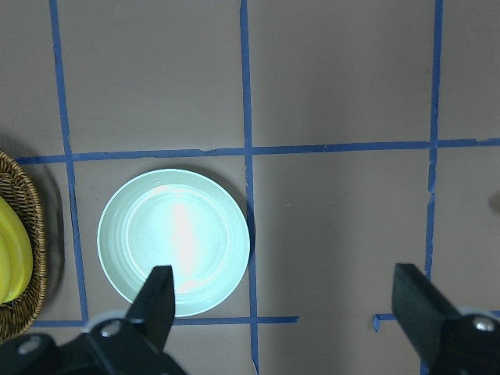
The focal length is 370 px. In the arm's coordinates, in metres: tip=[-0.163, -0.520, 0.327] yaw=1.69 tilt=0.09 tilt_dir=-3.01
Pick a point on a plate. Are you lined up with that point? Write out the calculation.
Plate: pixel (170, 216)
Spot straight below the gripper: (271, 187)
Offset right in the picture ≈ -0.132 m
Offset up in the picture ≈ -0.038 m
Picture right, in the arm's axes = (cos(yaw), sin(yaw)) = (cos(1.69), sin(1.69)) = (-0.119, 0.993)
Picture up, in the arm's axes = (-sin(yaw), cos(yaw)) = (-0.993, -0.119)
Move = offset right × picture right + offset up × picture up = -0.132 × (-0.119, 0.993) + (-0.038) × (-0.993, -0.119) = (0.053, -0.127) m
Goal = tip + move = (-0.163, -0.520) + (0.053, -0.127) = (-0.110, -0.647) m
Length of the move = √(0.053² + (-0.127)²) = 0.138 m
Lined up (within 0.02 m)? 0.138 ≥ 0.02, so no
